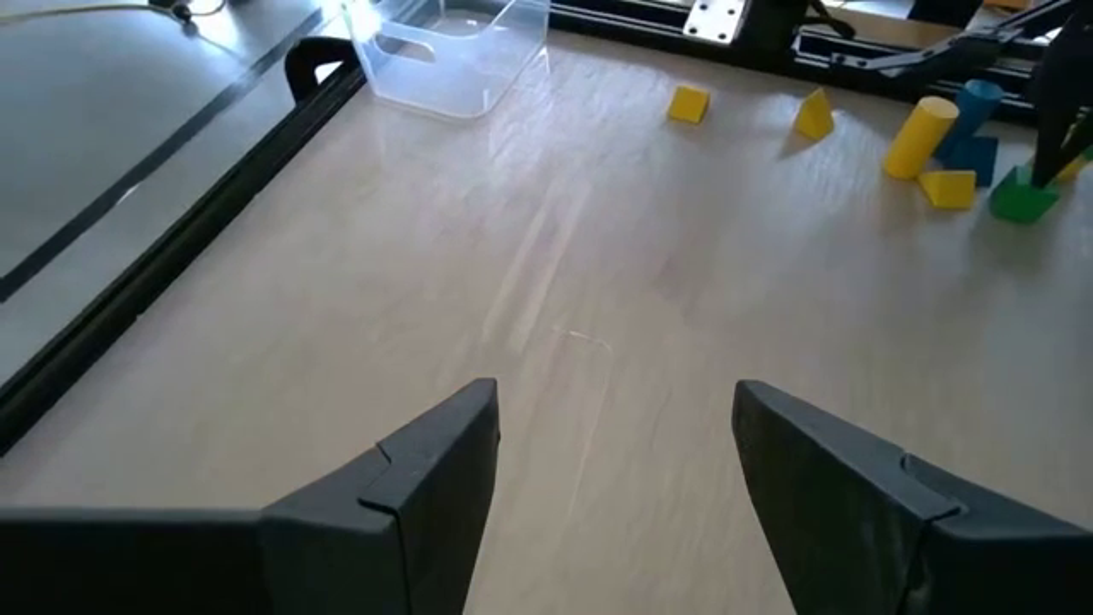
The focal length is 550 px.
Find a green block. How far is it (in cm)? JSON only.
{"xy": [1022, 202], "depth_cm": 43.2}
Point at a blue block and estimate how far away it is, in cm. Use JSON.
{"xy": [974, 156], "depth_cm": 45.8}
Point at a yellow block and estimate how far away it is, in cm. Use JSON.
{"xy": [935, 111], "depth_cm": 42.8}
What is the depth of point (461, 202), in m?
0.44
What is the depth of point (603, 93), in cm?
52.7
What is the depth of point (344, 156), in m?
0.47
